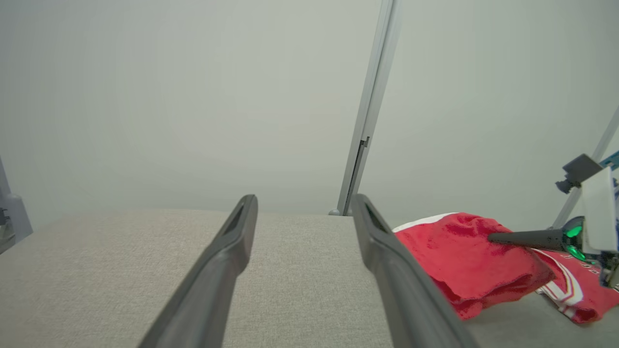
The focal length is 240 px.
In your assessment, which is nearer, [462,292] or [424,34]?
[462,292]

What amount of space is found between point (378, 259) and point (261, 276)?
0.875 ft

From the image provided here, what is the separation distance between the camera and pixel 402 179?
0.847 m

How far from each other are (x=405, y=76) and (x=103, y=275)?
0.824 metres

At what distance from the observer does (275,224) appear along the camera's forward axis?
1.457ft

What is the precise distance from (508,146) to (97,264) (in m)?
1.192

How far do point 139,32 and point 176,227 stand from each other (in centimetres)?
49.8

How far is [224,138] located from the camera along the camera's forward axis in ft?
2.219

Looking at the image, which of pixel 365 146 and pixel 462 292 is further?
pixel 365 146

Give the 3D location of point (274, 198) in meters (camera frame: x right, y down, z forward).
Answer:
(-0.116, 0.046, 0.776)

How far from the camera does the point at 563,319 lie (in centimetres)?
31.1

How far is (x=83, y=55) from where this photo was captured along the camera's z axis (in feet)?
1.756

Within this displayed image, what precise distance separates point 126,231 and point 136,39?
0.478 metres

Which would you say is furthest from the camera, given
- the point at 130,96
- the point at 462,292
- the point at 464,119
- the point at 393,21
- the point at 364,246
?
the point at 464,119

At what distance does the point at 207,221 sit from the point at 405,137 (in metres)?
0.659

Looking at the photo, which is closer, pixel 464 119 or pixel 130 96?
pixel 130 96

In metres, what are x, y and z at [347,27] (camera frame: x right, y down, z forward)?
(0.102, -0.428, 0.631)

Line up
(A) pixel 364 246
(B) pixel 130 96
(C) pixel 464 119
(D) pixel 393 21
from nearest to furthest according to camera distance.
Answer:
(A) pixel 364 246 < (B) pixel 130 96 < (D) pixel 393 21 < (C) pixel 464 119

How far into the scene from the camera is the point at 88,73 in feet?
1.809

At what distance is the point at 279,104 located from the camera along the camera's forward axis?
67.2 cm

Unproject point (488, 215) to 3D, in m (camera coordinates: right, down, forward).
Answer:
(0.748, 0.127, 0.973)

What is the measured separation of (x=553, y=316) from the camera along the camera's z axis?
0.314 m

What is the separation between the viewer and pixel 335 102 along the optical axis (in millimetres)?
702
